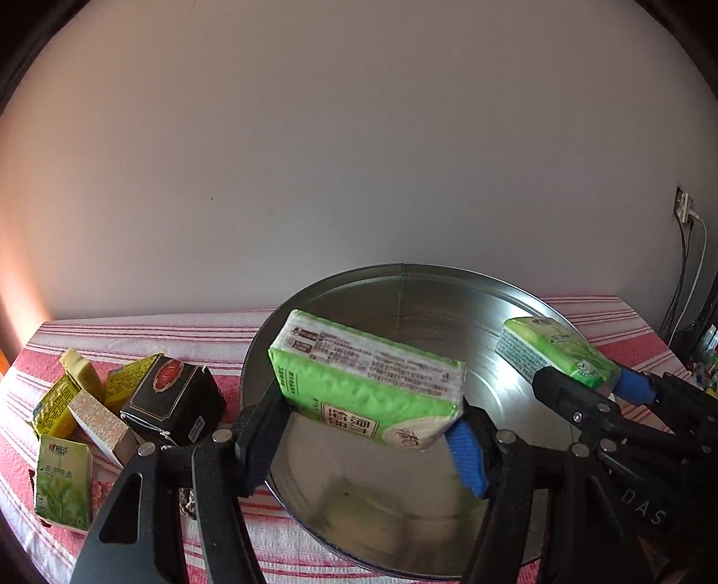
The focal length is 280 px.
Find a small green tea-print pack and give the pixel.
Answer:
(63, 483)

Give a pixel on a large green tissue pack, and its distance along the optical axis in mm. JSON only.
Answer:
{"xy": [368, 382], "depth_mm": 86}

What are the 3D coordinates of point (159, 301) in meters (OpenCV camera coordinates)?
(-0.289, -0.009, 0.322)

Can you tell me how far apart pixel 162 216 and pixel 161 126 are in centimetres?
11.2

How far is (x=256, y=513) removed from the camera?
125mm

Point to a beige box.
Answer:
(101, 425)

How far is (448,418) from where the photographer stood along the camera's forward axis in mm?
82

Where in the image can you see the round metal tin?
(404,279)

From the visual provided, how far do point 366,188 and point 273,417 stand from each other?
25.0 centimetres

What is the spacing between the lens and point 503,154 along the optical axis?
0.252 metres

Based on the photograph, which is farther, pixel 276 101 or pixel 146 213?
pixel 146 213

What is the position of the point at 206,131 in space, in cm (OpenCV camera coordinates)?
(-16.4, -18.8, 21.7)

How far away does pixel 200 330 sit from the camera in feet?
0.883

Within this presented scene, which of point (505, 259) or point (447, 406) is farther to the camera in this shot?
point (505, 259)

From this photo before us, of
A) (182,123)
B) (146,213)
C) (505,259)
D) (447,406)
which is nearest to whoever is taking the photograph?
(447,406)

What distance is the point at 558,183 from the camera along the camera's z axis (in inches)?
10.56

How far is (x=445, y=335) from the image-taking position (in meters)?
0.258

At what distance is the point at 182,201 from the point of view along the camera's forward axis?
25.7cm

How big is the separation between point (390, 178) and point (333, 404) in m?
0.248

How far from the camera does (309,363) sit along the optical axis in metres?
0.088

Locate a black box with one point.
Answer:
[175,400]

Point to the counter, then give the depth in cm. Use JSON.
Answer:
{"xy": [135, 333], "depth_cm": 25.7}

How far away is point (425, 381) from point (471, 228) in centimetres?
27.2
